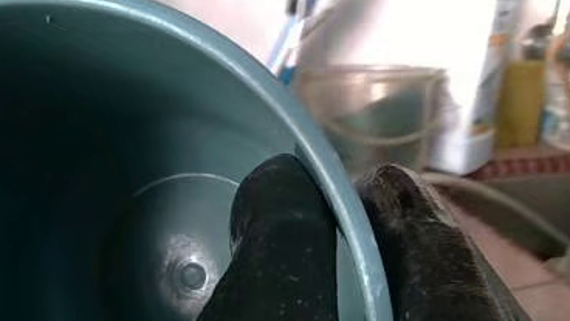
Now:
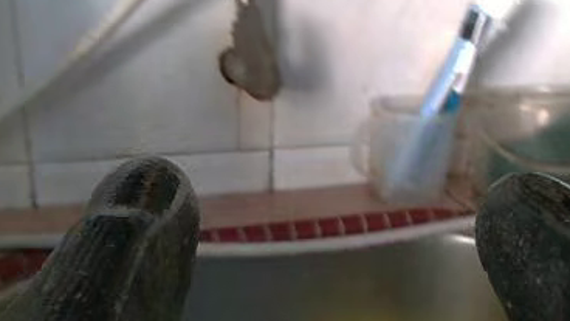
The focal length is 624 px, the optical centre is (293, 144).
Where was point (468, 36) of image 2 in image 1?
[293, 12]
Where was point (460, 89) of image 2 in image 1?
[292, 63]
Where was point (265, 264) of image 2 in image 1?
hidden
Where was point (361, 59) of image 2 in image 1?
hidden
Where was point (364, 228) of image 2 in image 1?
hidden
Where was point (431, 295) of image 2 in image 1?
hidden
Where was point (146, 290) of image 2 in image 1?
on the gripper
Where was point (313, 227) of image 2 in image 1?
hidden
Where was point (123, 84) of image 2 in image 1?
out of view
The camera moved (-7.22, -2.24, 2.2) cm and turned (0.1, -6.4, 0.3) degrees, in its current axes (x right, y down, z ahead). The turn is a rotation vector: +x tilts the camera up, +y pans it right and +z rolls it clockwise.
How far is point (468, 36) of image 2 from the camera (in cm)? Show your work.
In image 1: (293, 12)
Lens distortion: small
With the camera's turn undone = (293, 12) rotated by (-0.1, 6.4, -0.3) degrees = (362, 12)
Disparity in x = 362 - 468 = -106 px
Pixels from centre = 362 - 293 = 69 px
Depth = (focal length * move right - pixels from centre * move ahead) / disparity = (624 * (-7.22) - 69 * 2.2) / (-106) = (-4505.28 - 151.8) / (-106) = -4657.08 / (-106) = 43.9 cm
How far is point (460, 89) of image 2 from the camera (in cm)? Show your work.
In image 1: (292, 63)
Lens distortion: small
With the camera's turn undone = (292, 63) rotated by (-0.1, 6.4, -0.3) degrees = (362, 63)
Disparity in x = 362 - 460 = -98 px
Pixels from centre = 362 - 293 = 69 px
Depth = (focal length * move right - pixels from centre * move ahead) / disparity = (624 * (-7.22) - 69 * 2.2) / (-98) = (-4505.28 - 151.8) / (-98) = -4657.08 / (-98) = 47.5 cm
